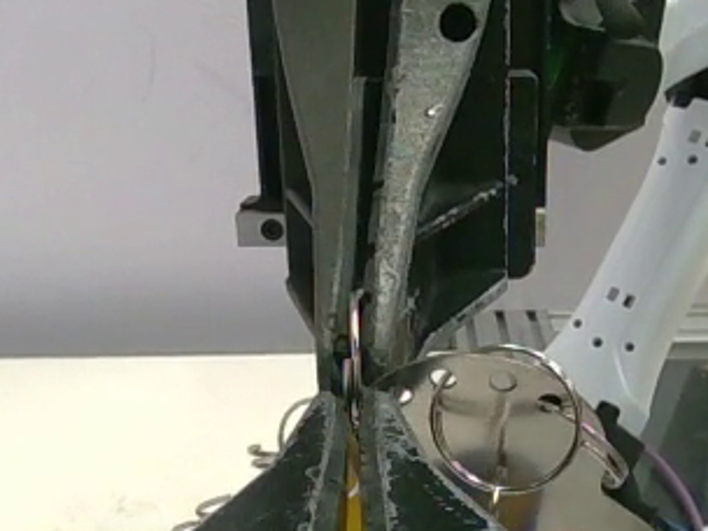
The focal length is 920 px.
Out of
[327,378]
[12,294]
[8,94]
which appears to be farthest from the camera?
[12,294]

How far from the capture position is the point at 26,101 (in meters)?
0.740

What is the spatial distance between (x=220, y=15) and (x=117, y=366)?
12.43 inches

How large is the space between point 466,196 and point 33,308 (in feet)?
2.362

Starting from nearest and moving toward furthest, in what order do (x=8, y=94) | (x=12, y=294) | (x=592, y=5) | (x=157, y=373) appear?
(x=592, y=5) → (x=8, y=94) → (x=157, y=373) → (x=12, y=294)

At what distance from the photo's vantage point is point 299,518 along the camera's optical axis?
91 mm

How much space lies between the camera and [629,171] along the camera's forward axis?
78.0 cm

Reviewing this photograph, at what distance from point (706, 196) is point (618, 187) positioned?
28.5 centimetres

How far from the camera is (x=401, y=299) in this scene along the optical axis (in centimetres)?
16.2

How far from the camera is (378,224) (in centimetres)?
16.7

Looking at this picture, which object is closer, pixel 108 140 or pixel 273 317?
pixel 108 140

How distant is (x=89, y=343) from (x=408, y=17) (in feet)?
2.442

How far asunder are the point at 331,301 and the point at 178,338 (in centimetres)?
72.5

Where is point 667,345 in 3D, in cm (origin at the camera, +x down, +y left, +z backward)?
(4.6, -17.9, -52.0)

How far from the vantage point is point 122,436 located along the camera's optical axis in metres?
0.723

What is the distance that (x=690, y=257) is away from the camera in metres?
0.513

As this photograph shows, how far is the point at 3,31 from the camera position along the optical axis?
0.709 m

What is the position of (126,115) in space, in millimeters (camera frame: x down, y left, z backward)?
(-121, 184, -745)

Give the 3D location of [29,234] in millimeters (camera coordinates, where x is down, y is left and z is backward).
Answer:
(-27, 287, -808)

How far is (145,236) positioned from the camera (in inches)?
31.72

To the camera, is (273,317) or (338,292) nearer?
(338,292)

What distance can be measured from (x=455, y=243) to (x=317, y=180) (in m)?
0.051

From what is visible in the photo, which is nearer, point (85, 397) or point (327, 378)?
point (327, 378)
